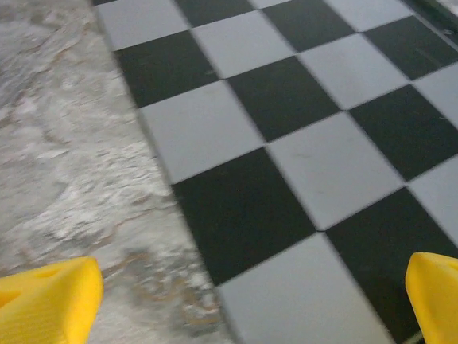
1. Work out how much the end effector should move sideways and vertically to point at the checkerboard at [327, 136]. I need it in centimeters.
I'd say 3.0 centimeters to the right and 2.3 centimeters up.
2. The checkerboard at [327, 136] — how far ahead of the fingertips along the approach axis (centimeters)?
About 5.0 centimeters.
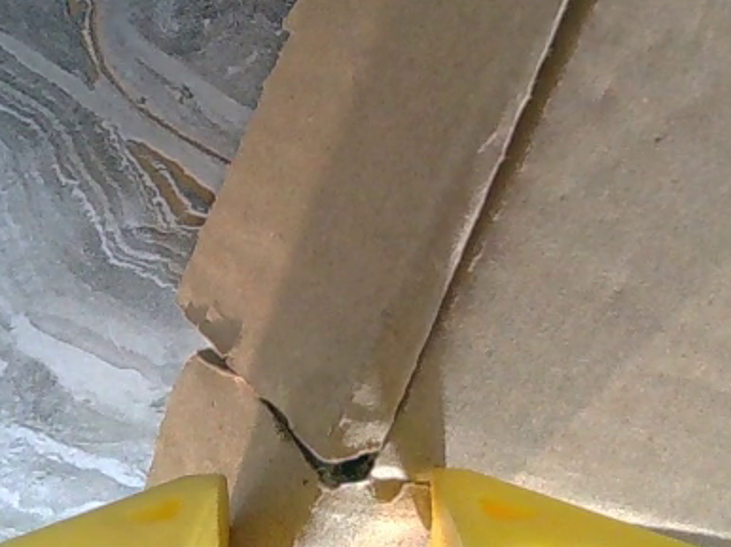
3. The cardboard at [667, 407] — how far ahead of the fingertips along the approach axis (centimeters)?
About 3.1 centimeters.
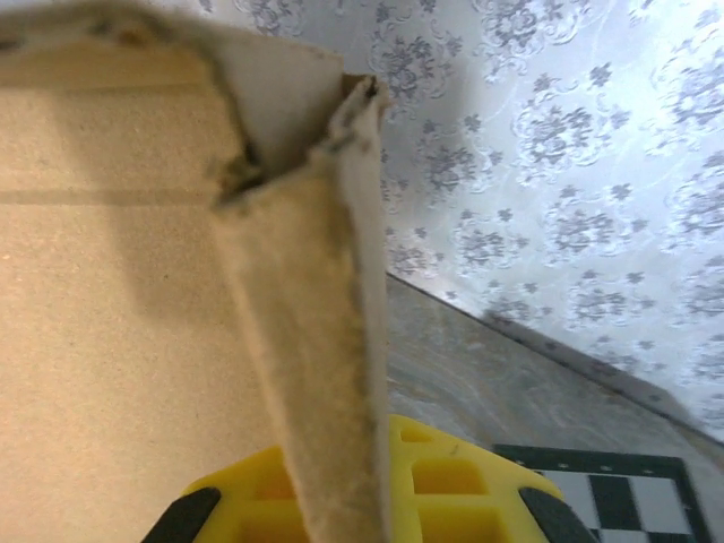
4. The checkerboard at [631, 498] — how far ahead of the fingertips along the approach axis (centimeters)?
About 17.7 centimeters.
